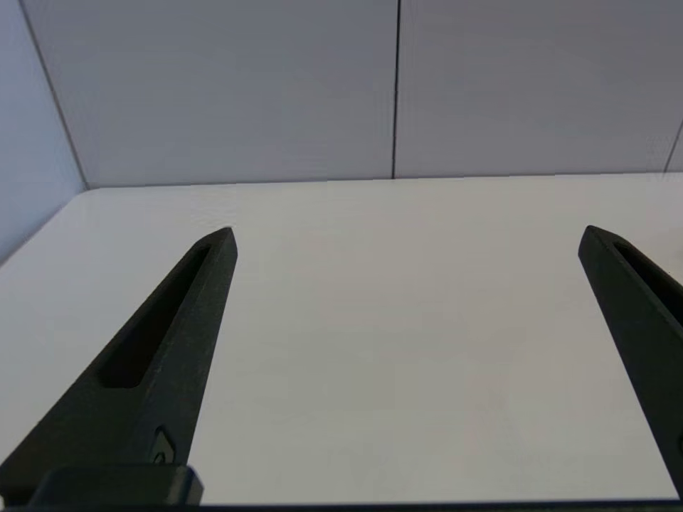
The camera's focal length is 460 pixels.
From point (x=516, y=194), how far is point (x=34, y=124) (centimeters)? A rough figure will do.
about 57 centimeters
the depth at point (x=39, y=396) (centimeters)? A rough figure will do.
about 33 centimeters
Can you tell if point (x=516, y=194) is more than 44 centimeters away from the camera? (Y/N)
Y
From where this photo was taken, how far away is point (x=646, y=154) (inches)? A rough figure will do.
about 24 inches
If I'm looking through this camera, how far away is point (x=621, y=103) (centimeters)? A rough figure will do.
about 58 centimeters
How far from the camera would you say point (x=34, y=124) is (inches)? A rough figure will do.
about 21 inches
